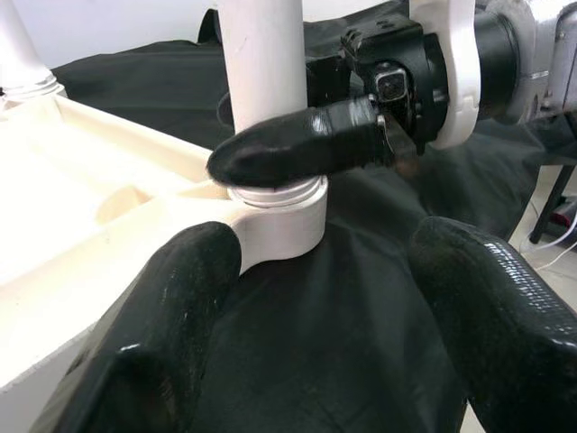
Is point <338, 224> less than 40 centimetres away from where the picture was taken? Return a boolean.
true

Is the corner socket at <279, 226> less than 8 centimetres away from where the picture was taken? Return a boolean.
false

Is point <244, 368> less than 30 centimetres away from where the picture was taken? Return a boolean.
true

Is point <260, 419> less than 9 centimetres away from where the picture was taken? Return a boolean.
false

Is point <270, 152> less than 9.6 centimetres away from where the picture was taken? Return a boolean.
false

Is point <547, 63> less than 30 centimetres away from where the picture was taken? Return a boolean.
true

